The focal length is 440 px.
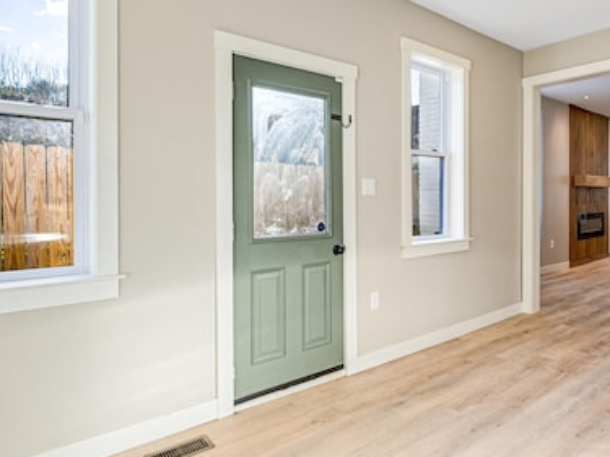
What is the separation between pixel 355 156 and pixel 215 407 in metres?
1.82

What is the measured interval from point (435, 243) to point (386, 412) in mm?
1553

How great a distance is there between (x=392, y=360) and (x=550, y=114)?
18.2ft

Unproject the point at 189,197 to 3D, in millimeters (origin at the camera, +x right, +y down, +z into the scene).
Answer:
(-604, -173, 2492)

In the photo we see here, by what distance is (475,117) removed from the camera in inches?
157

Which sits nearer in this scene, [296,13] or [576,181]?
[296,13]

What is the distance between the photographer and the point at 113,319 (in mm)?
2304

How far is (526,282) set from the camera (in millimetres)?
4583

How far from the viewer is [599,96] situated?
6.49 m

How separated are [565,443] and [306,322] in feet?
5.32

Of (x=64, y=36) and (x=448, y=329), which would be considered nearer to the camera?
(x=64, y=36)

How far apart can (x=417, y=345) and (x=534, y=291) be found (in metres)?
1.86

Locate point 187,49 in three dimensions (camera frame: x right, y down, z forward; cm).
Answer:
(-61, -97, 245)

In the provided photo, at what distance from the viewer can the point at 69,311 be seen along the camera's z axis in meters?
2.20

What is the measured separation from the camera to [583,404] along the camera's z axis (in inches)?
102

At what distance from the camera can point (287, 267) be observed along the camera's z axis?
114 inches

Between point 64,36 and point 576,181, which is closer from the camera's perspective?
point 64,36

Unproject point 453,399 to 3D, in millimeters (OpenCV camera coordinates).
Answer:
(950, 1076, 2757)

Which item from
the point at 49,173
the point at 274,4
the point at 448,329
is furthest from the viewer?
the point at 448,329

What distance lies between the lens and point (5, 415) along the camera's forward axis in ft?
6.87

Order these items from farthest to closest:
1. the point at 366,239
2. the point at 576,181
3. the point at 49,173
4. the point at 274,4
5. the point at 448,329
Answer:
the point at 576,181
the point at 448,329
the point at 366,239
the point at 274,4
the point at 49,173

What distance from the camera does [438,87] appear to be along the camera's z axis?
3.90 m

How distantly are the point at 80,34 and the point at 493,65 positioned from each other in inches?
141
